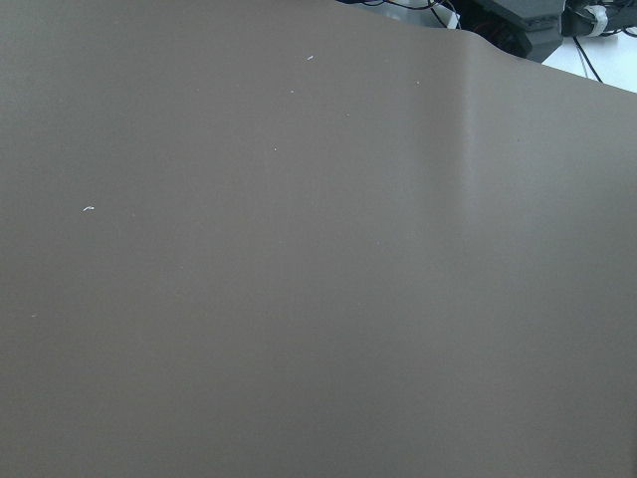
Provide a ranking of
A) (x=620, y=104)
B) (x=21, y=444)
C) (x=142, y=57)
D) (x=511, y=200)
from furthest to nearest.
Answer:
(x=620, y=104) → (x=511, y=200) → (x=142, y=57) → (x=21, y=444)

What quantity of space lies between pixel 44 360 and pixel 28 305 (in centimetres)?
4.1

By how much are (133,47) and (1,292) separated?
22.5cm

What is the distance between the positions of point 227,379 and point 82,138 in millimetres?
219

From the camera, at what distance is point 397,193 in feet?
1.336

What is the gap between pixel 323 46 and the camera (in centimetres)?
44.0

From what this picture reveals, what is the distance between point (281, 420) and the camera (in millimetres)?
330

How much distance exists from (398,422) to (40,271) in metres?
0.282

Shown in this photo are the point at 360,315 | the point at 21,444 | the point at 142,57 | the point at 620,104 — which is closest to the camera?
the point at 21,444

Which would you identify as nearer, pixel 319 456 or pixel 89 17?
pixel 319 456

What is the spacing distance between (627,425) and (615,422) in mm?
12

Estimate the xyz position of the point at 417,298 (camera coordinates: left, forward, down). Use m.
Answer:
(-0.081, 0.381, 0.046)

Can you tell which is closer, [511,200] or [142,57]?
[142,57]

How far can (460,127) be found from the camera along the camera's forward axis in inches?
17.45

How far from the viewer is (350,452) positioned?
1.093ft

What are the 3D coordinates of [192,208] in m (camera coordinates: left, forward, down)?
(0.099, 0.364, -0.026)

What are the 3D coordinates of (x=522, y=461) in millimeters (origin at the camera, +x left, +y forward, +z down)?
(-157, 357, 170)

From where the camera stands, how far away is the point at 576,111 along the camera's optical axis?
0.482m

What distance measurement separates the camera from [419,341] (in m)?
0.370

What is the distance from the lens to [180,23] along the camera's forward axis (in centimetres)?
41.5

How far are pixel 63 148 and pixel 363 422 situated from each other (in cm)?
30.9

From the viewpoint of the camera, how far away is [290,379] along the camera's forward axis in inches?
13.39
